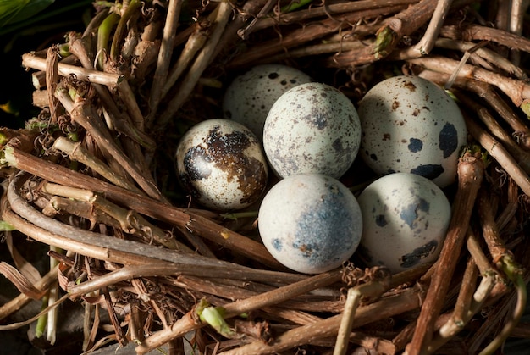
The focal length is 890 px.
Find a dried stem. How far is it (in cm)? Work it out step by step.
Pixel: (105, 140)
Opposite edges: (60, 91), (159, 199)
Size in pixels = sqrt((159 - 60)^2 + (199 - 91)^2) = 147 px
Actual size ≈ 3.7 cm
Distance from the camera = focal length * actual size / size in pixels = 890 * 3.7 / 147 = 22.4 cm
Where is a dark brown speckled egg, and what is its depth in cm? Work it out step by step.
Pixel: (222, 164)
Opposite edges: (188, 130), (256, 200)
Size in pixels = sqrt((256 - 188)^2 + (200 - 130)^2) = 98 px
Actual size ≈ 2.6 cm
Distance from the camera = focal length * actual size / size in pixels = 890 * 2.6 / 98 = 23.6 cm
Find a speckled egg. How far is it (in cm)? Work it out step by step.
Pixel: (411, 129)
Opposite edges: (366, 94), (457, 163)
Size in pixels = sqrt((457 - 366)^2 + (163 - 94)^2) = 114 px
Actual size ≈ 3.1 cm
Distance from the camera = focal length * actual size / size in pixels = 890 * 3.1 / 114 = 24.2 cm
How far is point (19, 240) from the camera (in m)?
0.262
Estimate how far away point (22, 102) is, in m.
0.282
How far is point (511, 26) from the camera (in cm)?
25.5
